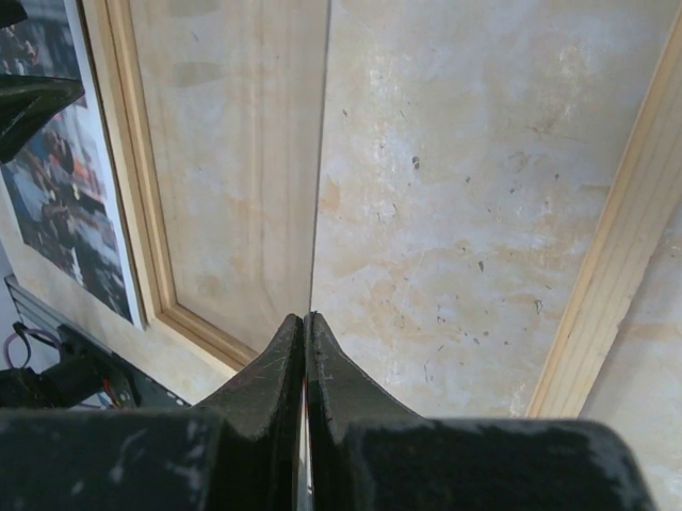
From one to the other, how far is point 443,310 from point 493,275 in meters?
0.04

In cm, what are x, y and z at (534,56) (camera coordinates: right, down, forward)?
(7.0, -7.2, 17.1)

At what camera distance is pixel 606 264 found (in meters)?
0.18

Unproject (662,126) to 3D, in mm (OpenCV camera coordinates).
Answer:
(106, -43, 157)

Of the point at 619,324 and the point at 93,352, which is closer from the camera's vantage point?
the point at 619,324

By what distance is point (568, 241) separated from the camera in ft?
0.62

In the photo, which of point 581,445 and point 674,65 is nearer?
point 581,445

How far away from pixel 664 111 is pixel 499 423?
164 mm

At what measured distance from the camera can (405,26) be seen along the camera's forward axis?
0.19 meters

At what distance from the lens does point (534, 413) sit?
0.23 m

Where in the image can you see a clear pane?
[265,160]

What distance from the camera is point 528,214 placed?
0.638 feet

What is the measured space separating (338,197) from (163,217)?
0.19 meters

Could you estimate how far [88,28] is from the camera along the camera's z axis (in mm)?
326

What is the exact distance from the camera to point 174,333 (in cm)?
39.9

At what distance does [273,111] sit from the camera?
255 millimetres

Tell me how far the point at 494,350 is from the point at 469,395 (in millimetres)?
36

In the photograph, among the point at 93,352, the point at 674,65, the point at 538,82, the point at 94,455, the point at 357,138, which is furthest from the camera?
the point at 93,352
